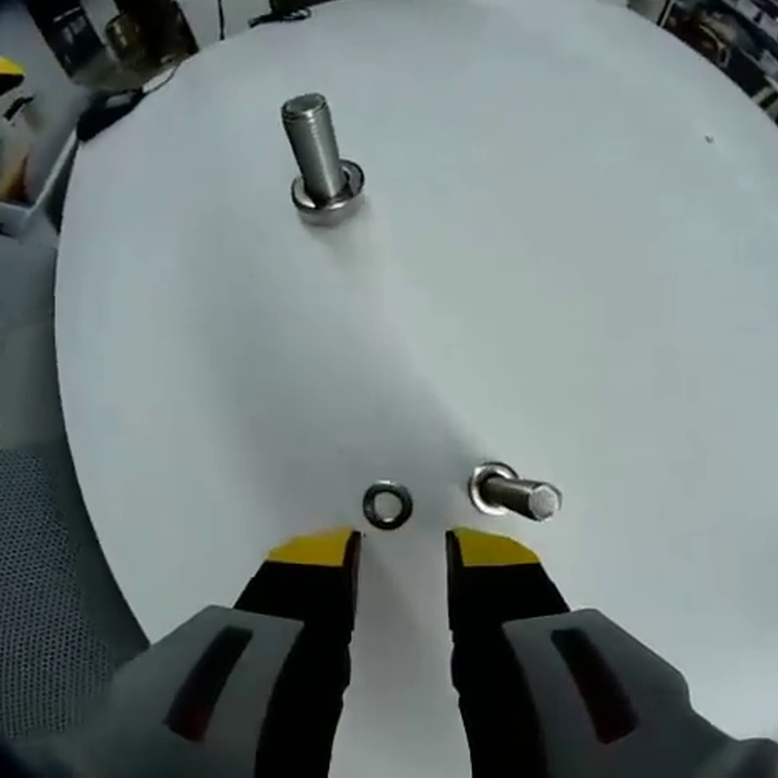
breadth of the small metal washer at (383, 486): 19 mm
